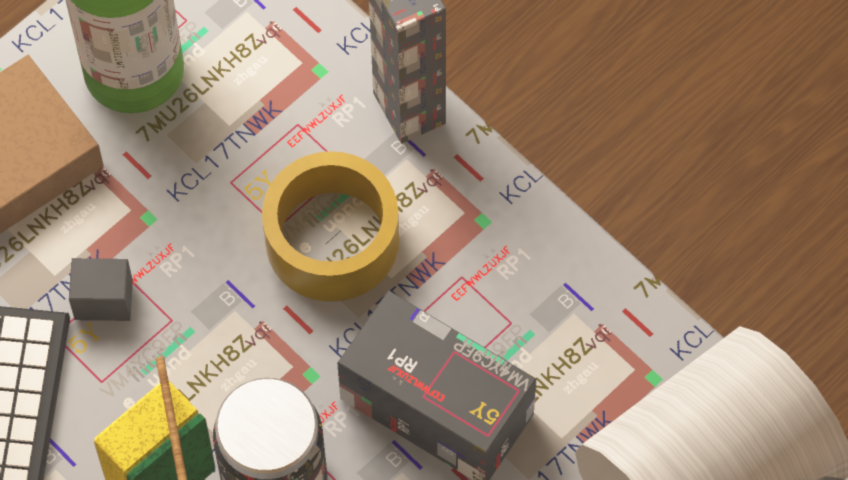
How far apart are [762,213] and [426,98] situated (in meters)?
1.12

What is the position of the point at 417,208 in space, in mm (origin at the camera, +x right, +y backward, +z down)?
(-5, -2223, -23)

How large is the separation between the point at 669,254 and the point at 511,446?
1115 mm

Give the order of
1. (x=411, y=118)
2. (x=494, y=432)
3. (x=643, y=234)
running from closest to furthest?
(x=494, y=432) → (x=411, y=118) → (x=643, y=234)

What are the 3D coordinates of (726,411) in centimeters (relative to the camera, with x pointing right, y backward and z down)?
(16.9, -168.6, 9.6)

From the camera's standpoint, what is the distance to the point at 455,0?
11.019 ft

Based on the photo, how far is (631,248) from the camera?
3235mm

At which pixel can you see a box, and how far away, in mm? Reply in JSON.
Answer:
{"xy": [409, 64], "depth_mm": 2134}

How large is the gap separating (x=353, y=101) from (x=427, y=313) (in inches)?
8.68

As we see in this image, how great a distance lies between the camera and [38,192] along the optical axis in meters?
2.20

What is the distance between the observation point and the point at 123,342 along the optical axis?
218.1cm

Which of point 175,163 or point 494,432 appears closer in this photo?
point 494,432

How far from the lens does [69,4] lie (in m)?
2.14

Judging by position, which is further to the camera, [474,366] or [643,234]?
[643,234]

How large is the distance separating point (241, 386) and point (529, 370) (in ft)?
0.77

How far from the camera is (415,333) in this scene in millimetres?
2105

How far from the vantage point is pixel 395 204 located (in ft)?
7.12

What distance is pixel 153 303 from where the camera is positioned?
219.3 centimetres
